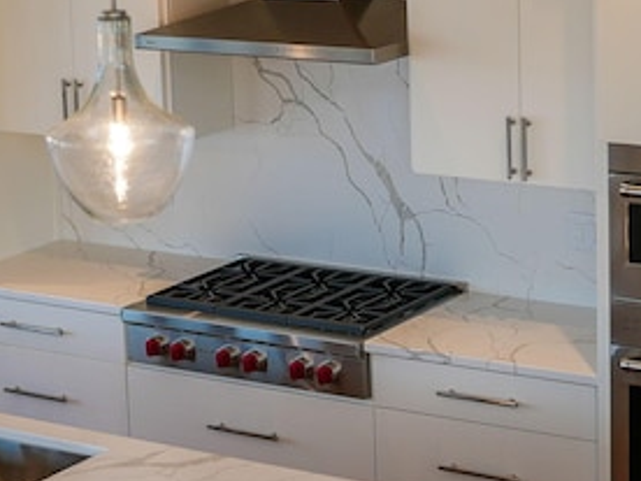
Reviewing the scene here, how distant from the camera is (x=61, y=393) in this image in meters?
6.01

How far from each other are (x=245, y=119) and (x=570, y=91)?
1.34m

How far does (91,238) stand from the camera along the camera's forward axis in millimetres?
6637

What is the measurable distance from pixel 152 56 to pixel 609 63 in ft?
5.03

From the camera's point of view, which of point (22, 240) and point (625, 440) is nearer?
point (625, 440)

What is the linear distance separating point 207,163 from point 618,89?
1.78 meters

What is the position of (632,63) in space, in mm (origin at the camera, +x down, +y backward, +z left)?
(-412, -4819, -727)

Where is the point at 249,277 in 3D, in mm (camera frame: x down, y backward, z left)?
(110, -6047, 210)

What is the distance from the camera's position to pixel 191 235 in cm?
643

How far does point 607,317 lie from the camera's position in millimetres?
5068

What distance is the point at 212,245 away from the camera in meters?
6.39

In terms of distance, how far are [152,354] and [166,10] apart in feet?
3.21

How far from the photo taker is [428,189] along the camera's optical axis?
19.4ft

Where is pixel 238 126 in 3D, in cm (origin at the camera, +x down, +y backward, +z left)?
(-35, -620, 25)

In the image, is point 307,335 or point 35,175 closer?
point 307,335

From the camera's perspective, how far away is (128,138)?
130 inches

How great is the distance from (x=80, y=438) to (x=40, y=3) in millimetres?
1968

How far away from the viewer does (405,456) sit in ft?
17.7

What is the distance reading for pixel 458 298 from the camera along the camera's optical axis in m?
5.83

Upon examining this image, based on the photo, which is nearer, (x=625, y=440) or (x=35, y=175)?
(x=625, y=440)

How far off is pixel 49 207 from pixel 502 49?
1.95 metres
